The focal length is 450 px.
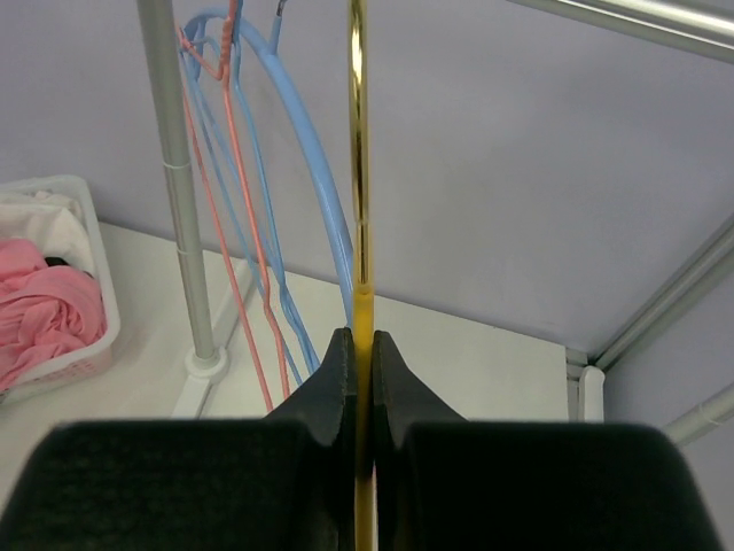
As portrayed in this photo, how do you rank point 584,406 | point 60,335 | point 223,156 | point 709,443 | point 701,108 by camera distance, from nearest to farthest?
point 701,108
point 709,443
point 60,335
point 223,156
point 584,406

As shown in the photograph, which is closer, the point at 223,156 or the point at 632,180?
the point at 632,180

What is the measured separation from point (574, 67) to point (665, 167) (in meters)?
0.158

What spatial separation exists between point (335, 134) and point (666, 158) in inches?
14.56

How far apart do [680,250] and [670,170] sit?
0.416 feet

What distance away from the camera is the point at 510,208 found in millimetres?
568

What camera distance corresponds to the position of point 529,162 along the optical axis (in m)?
0.515

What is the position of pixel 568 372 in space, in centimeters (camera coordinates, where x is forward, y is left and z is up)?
(71.5, -31.5, -14.7)

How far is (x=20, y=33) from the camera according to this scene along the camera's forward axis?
21.30 inches

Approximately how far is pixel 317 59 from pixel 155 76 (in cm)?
22.6

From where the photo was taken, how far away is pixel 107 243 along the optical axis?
0.751 m

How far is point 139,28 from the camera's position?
1.641 ft

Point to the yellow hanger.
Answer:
(359,172)

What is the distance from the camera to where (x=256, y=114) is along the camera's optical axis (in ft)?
1.802

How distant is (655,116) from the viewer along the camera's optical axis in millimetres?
446

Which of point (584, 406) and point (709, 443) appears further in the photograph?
point (584, 406)

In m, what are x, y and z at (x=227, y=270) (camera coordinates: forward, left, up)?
(0.732, 0.235, 0.016)

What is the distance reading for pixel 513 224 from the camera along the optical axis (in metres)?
0.587
